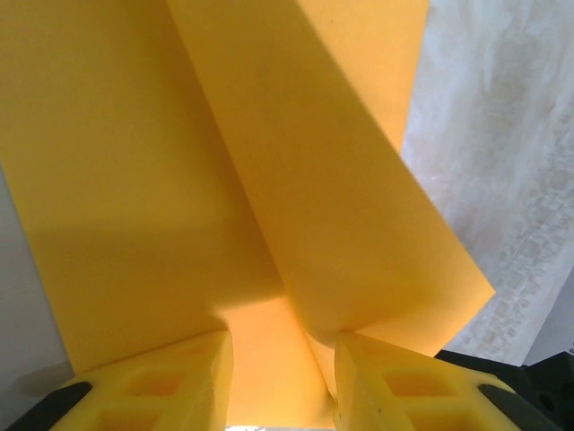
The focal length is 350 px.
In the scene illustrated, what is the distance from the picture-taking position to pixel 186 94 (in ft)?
0.203

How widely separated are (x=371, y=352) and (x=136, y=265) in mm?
53

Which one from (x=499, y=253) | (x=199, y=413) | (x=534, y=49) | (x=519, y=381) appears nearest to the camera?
(x=199, y=413)

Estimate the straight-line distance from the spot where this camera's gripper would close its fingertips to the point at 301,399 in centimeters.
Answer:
3.8

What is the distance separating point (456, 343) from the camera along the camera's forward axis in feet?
0.787

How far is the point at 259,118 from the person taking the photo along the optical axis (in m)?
0.067

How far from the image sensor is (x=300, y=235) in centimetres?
8.0

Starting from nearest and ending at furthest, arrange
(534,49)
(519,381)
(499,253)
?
(519,381) → (534,49) → (499,253)

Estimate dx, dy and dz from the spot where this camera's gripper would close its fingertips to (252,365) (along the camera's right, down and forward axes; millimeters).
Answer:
(-9, 6, 4)

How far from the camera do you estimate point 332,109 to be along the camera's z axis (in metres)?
0.071

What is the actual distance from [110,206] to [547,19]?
0.578 feet

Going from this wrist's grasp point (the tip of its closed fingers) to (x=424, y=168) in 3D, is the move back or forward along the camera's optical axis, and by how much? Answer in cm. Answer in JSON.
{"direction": "forward", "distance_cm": 3.0}

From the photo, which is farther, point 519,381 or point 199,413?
point 519,381

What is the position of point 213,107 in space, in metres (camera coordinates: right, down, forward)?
(-0.012, -0.020, 0.065)

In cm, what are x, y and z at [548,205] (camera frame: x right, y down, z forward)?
(19.8, -1.0, 25.8)

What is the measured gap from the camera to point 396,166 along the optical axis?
0.255 ft

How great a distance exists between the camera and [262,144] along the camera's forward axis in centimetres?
7.0

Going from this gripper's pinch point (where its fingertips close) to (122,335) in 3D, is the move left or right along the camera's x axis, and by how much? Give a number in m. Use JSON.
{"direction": "left", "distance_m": 0.033}

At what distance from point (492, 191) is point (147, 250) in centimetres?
17.0

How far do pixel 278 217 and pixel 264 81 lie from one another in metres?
0.029

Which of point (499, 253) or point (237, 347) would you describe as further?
point (499, 253)

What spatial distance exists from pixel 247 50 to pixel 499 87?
120mm

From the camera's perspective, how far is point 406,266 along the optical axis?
0.278ft

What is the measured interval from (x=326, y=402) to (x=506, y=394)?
78mm

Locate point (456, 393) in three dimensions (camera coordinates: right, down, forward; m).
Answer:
(0.030, 0.030, 0.061)

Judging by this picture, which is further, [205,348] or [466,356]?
[466,356]

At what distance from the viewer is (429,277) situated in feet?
0.283
